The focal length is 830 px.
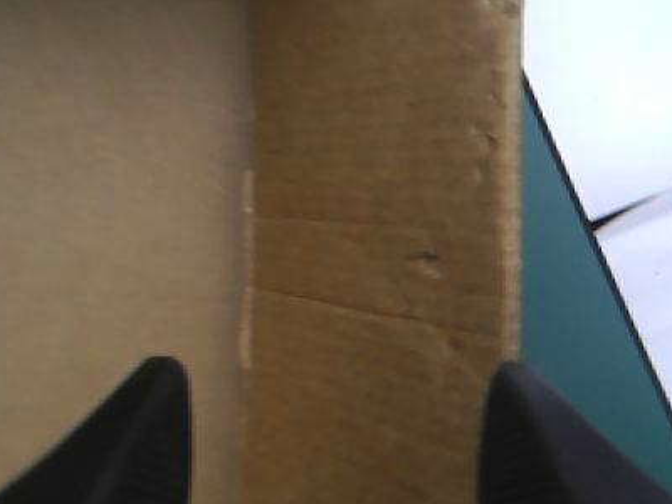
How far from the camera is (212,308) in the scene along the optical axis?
0.921 feet

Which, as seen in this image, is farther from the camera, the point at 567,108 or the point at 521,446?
the point at 567,108

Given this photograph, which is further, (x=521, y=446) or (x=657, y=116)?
(x=657, y=116)

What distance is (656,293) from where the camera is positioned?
11.70 inches

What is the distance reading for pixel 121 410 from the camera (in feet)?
0.33

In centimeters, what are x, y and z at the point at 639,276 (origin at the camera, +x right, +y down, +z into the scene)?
(10.7, 0.8, 29.7)

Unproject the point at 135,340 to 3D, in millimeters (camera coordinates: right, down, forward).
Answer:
(-68, 30, 281)

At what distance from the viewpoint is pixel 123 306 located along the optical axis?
0.28m

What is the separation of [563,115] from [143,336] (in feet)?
0.54

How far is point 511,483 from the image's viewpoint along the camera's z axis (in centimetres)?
10.6

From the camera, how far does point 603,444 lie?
0.319 ft

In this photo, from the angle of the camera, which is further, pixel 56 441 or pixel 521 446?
pixel 56 441

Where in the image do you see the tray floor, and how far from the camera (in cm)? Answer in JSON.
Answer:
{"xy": [12, 209], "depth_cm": 28.1}

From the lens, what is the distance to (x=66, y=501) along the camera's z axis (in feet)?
0.27

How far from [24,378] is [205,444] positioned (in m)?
0.07

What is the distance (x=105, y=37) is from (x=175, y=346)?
10.8 cm

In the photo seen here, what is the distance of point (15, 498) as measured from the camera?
3.25 inches

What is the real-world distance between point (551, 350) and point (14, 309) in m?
0.18
